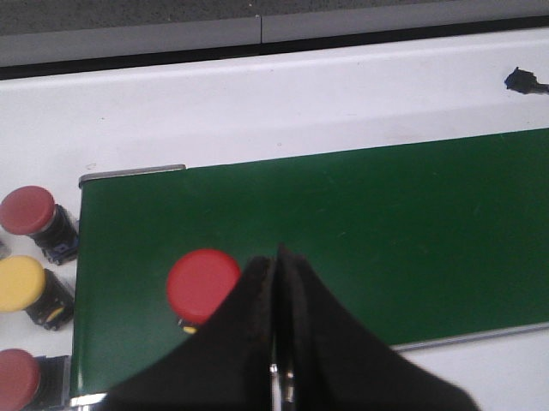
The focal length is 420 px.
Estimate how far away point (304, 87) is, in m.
0.45
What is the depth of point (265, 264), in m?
0.11
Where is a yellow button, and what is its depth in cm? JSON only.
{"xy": [21, 287], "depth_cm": 27.5}
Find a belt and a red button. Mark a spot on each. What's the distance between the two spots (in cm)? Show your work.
Belt: at (412, 232), depth ≈ 30.6 cm
Red button: at (203, 283), depth ≈ 24.1 cm
Difference in the image plane ≈ 14.2 cm
Depth difference = 30.6 − 24.1 = 6.5 cm
Straight-line distance = √(difference in the image plane² + depth difference²) = √(14.2² + 6.5²) = 15.6 cm
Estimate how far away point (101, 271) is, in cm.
28.7
